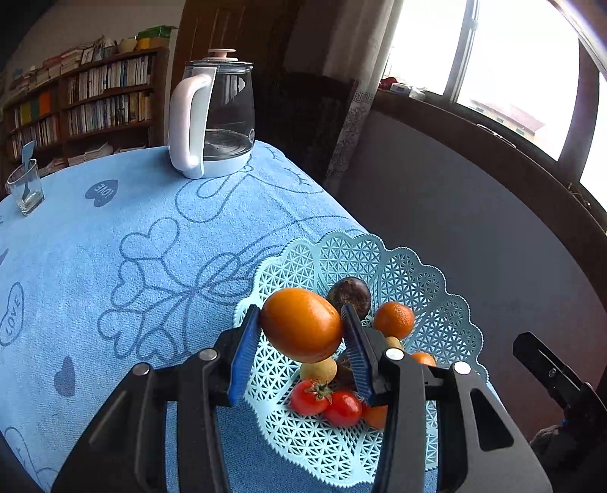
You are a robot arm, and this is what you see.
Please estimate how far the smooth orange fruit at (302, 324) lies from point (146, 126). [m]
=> About 1.744 m.
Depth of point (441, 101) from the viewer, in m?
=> About 0.634 m.
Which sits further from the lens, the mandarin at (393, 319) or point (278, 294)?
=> The mandarin at (393, 319).
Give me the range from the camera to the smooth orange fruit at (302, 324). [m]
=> About 0.100 m.
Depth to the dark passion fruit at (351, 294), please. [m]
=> About 0.191 m.
